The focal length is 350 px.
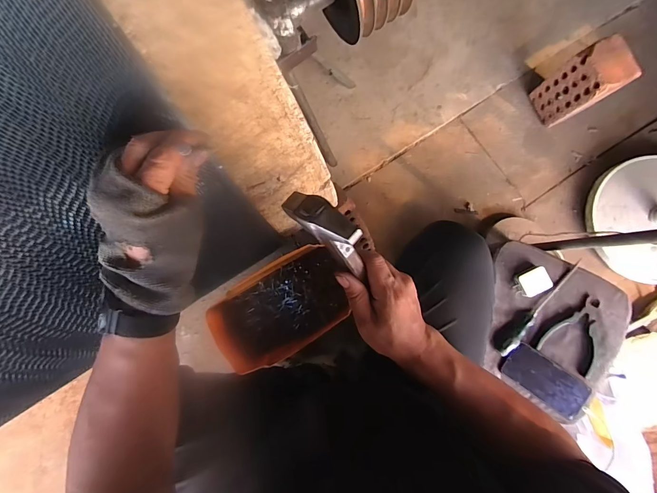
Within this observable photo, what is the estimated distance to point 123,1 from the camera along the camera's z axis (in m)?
0.284

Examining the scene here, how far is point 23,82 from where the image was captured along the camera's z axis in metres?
0.282

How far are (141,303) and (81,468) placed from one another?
15.1cm

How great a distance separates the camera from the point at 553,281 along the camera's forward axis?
0.670m

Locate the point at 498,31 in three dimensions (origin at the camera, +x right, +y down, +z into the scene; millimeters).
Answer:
(462, -585, 934)

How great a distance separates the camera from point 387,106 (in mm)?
942

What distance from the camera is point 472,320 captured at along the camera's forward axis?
52.1cm

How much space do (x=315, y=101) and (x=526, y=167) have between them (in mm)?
586

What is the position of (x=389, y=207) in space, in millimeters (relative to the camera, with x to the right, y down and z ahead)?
(165, -104, 941)

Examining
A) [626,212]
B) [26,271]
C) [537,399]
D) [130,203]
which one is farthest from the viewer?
[626,212]

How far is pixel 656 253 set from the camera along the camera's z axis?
848 mm

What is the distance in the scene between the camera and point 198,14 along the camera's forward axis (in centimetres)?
29.8

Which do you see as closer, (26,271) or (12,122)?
(12,122)

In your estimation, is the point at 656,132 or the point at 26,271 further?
the point at 656,132

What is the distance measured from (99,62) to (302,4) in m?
0.388

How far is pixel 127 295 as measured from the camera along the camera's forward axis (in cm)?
29.6

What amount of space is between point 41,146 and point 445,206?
2.731 feet

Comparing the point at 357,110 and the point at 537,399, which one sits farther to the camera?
the point at 357,110

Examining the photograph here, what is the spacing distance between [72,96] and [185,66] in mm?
95

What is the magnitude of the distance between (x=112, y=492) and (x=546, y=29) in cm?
126.8

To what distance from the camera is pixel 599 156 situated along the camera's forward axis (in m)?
0.882

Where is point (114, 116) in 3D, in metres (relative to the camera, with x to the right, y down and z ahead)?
(-0.189, -0.115, 0.308)

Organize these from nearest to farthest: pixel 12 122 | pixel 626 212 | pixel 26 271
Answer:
pixel 12 122 → pixel 26 271 → pixel 626 212
